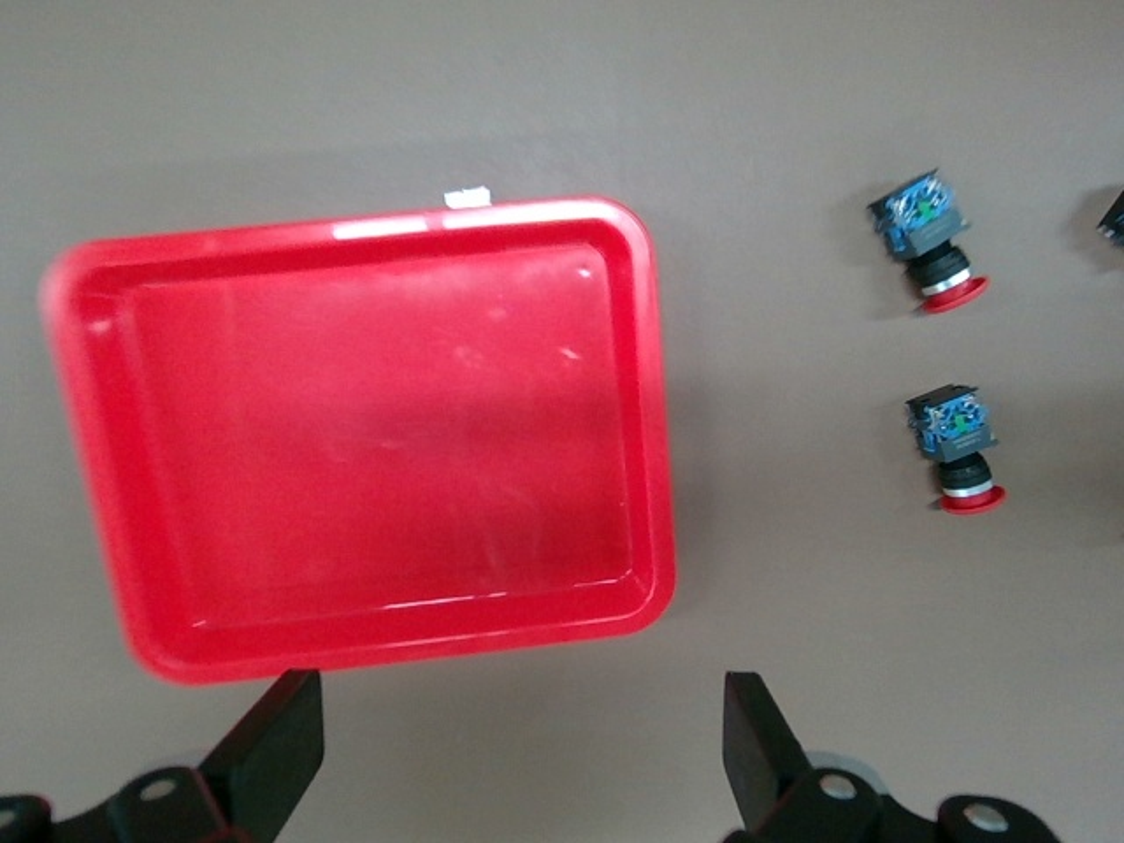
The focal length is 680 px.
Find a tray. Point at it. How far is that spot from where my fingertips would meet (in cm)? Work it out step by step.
Where the fingertips would meet: at (524, 686), depth ≈ 16.4 cm
Tray: at (106, 529), depth ≈ 39.2 cm
Forward = object depth − fingertip depth = 39.2 − 16.4 = 22.8 cm
Right of the fingertips ≈ -25.8 cm
Down from the fingertips ≈ -0.4 cm
Distance = √(forward² + right² + down²) = √(22.8² + (-25.8)² + (-0.4)²) = 34.4 cm
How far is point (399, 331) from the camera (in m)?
0.41
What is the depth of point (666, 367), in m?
0.43
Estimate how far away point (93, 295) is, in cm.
37.7
